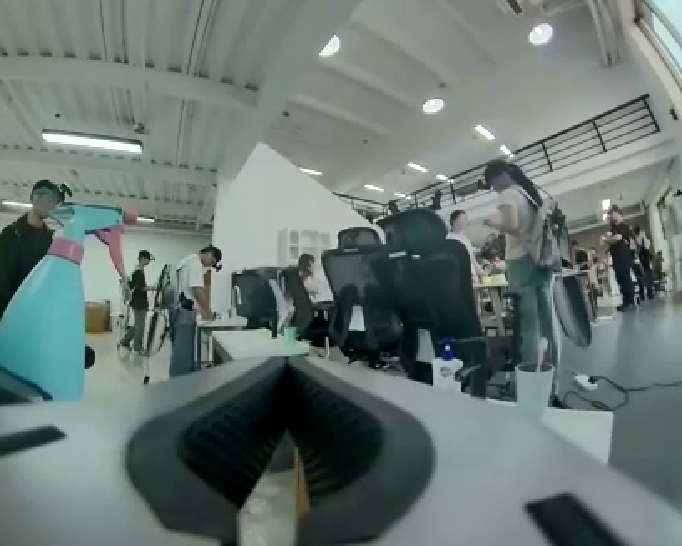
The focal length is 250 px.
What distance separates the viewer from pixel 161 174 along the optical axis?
294.0cm

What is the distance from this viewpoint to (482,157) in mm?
6259

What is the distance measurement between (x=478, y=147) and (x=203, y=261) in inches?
291.94

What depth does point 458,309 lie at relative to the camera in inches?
39.56

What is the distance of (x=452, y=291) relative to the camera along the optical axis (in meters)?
0.990

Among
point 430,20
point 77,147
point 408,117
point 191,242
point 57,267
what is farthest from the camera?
point 408,117

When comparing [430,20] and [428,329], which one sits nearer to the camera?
[428,329]

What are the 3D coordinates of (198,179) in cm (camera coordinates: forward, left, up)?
(326.2, 216.3, 140.6)

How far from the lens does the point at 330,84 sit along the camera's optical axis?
433.9 centimetres

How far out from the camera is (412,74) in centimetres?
438.7

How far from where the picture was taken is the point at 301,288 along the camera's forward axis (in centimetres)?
205.7

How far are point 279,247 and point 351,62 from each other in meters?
3.850

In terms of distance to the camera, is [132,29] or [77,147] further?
[77,147]

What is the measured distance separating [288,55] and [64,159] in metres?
3.629

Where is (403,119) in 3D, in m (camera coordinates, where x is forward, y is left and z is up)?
(5.780, -1.747, 3.839)

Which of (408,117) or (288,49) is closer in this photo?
(288,49)

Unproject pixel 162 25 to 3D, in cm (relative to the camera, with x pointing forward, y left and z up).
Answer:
(95.9, 117.5, 171.8)

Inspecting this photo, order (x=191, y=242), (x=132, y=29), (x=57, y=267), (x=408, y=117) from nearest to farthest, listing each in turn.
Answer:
(x=57, y=267) < (x=132, y=29) < (x=191, y=242) < (x=408, y=117)

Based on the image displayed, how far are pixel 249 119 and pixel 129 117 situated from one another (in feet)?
4.703

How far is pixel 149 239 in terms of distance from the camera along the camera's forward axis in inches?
160.31

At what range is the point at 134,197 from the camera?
12.289 feet

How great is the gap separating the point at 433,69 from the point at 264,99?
459.5 centimetres

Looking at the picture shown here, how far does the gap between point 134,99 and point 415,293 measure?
9.538ft
